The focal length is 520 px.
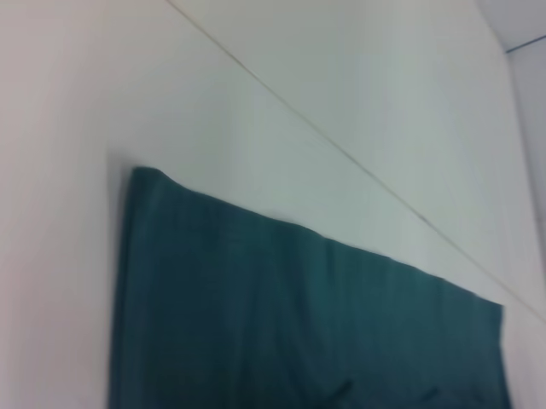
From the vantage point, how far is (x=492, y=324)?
0.59 metres

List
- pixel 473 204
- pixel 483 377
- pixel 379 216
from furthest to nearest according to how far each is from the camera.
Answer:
1. pixel 473 204
2. pixel 483 377
3. pixel 379 216

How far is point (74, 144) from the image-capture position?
0.24 metres

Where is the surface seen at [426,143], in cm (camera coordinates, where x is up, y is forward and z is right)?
(7.4, 60.0, 18.3)

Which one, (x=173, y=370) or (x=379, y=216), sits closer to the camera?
(x=173, y=370)

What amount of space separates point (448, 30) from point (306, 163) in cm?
51.7

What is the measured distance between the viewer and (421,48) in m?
0.66

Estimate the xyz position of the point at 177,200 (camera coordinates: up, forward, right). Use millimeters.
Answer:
(4, 279, -48)

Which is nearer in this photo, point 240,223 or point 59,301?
point 59,301

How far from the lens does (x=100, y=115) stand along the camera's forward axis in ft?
0.85

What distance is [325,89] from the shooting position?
17.49 inches

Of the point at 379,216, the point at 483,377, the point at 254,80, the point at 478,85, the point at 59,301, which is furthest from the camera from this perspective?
the point at 478,85

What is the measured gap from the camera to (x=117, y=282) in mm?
243

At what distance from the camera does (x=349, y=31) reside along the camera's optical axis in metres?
0.51

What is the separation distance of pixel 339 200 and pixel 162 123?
17.7cm

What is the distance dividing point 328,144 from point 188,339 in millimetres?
223

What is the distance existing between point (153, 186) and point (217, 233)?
1.74 inches

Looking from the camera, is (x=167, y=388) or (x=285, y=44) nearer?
(x=167, y=388)

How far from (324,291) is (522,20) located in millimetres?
885

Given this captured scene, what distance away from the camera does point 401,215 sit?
0.50 metres

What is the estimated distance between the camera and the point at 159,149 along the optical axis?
284 millimetres

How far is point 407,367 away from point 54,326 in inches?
12.01

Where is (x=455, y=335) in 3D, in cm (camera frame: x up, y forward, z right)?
(-12.6, 51.7, 18.5)
